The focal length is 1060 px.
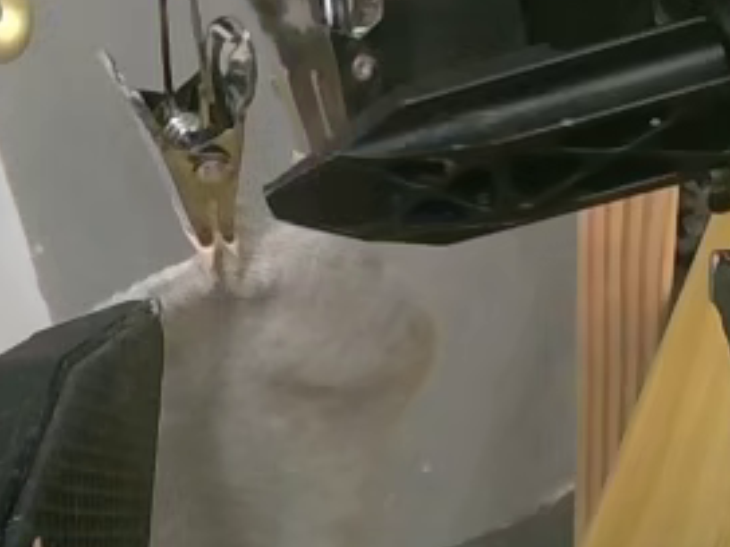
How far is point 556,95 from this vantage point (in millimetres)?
147

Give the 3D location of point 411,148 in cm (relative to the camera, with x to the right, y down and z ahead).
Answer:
(0.7, -1.8, 14.9)

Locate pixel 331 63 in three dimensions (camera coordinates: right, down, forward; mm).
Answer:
(-5, -35, 172)

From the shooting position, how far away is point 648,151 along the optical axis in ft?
0.488

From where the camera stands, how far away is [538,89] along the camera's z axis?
0.487ft

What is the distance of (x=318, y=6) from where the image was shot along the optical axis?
169 millimetres

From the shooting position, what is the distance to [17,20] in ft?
0.456

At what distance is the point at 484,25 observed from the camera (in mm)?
181

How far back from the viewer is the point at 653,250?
477 millimetres

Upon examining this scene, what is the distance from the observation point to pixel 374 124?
0.155m

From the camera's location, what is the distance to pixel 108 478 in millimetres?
84
